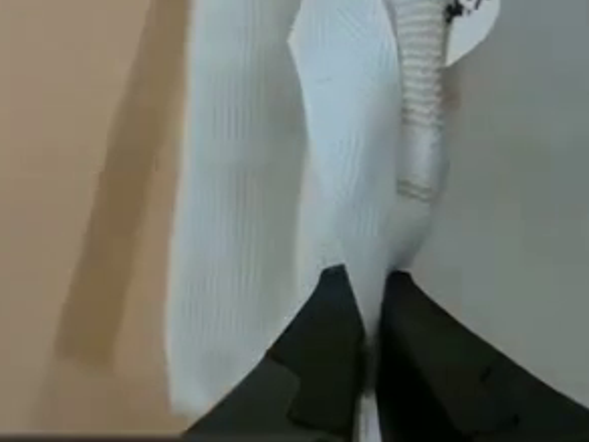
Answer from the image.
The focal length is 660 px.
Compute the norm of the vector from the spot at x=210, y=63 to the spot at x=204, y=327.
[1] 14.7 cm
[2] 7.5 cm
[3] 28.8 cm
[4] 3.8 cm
2
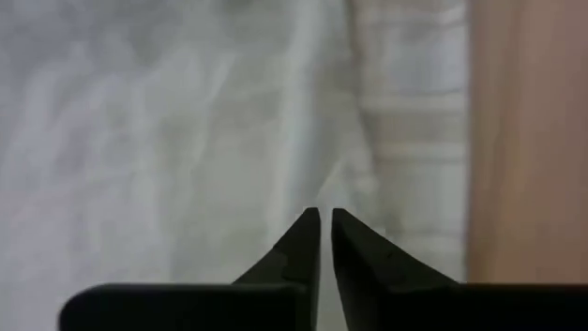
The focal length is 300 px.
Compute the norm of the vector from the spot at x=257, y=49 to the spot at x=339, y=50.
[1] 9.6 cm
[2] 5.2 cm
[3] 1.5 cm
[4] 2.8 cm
2
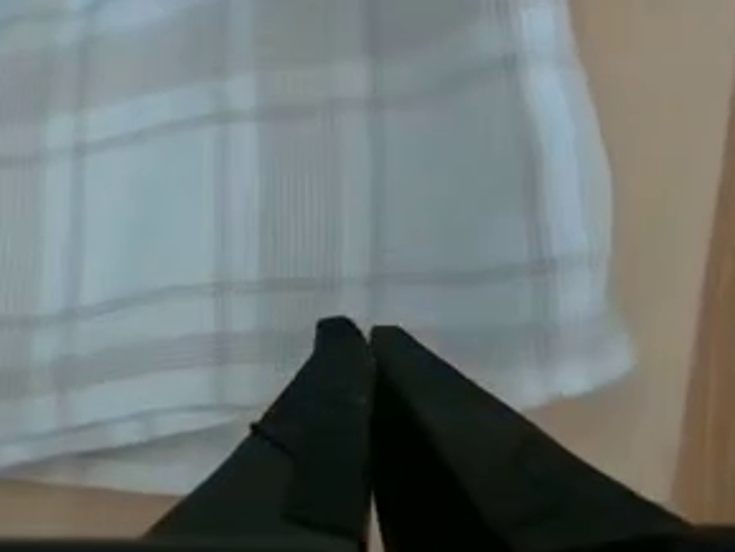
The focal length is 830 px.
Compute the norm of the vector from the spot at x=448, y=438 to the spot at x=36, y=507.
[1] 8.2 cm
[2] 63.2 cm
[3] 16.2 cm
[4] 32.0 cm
3
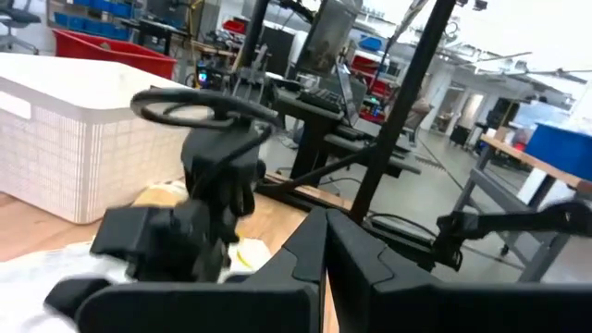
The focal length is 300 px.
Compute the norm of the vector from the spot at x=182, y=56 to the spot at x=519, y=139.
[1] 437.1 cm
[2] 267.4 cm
1
